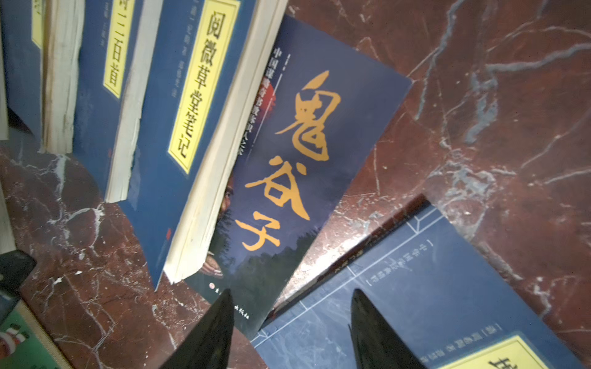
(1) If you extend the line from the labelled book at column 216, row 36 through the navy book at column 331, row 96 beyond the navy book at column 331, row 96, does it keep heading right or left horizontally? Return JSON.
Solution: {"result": "right"}
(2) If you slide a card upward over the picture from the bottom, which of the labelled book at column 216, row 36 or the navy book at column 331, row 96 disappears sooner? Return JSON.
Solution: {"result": "the navy book"}
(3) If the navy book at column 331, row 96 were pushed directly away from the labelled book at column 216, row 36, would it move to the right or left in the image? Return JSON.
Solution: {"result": "right"}
